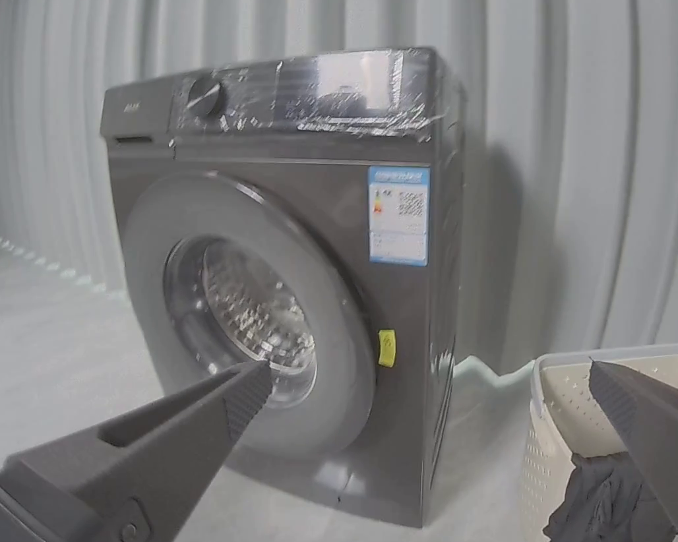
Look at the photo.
[request] Could you estimate how far the spot at column 307, row 148 is from the camera? I need it in cm.
[reply] 37.8
[request] checking depth order, the spot at column 502, row 482 or the spot at column 316, row 348 nearer the camera?
[reply] spot at column 316, row 348
[request] Which has the larger distance to the camera, the spot at column 400, row 2 or the spot at column 154, row 156?
[reply] spot at column 400, row 2
[request] How far is the spot at column 442, row 479 from where the picture was taken? I need it in cm.
[reply] 73.0
[request] Quick one: depth of the spot at column 223, row 24? I need it in cm.
[reply] 93.7
